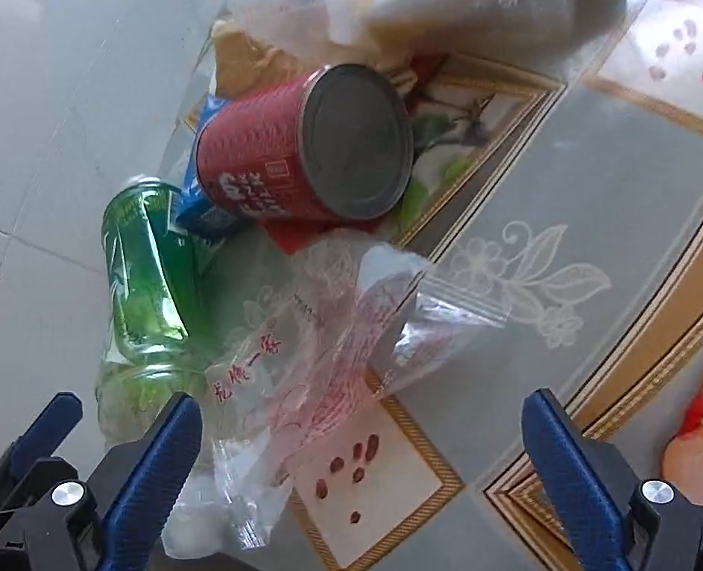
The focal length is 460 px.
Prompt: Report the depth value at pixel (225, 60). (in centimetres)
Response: Its depth is about 23.0 centimetres.

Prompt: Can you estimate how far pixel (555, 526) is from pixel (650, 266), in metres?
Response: Straight line: 0.078 metres.

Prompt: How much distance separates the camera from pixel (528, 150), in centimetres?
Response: It's roughly 15.3 centimetres from the lens.

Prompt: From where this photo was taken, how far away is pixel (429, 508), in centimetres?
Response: Its depth is about 13.1 centimetres.

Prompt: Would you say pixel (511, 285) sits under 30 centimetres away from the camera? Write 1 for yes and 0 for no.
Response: 1

